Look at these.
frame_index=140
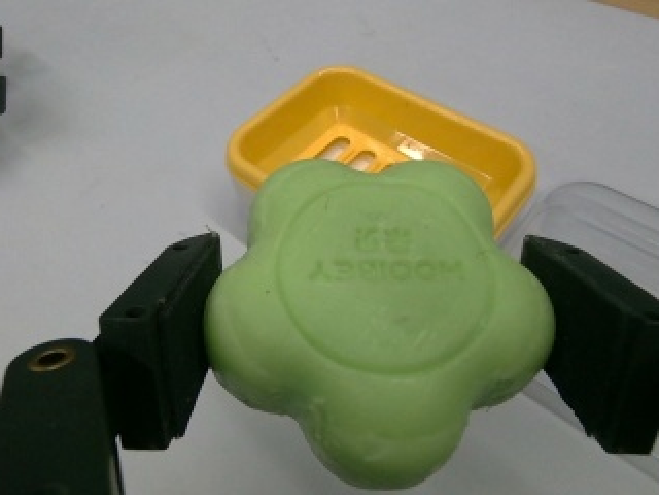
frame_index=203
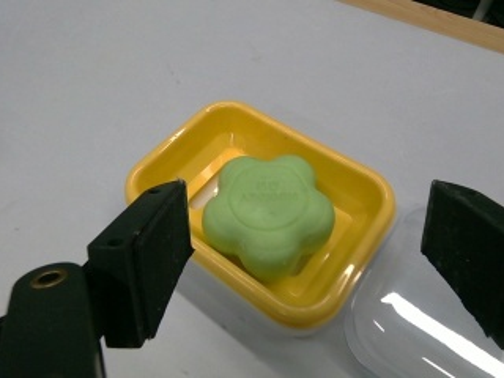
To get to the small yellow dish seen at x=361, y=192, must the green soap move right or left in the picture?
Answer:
Right.
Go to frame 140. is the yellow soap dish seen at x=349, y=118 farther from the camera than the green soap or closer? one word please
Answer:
Farther.
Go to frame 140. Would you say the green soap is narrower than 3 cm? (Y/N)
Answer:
N.
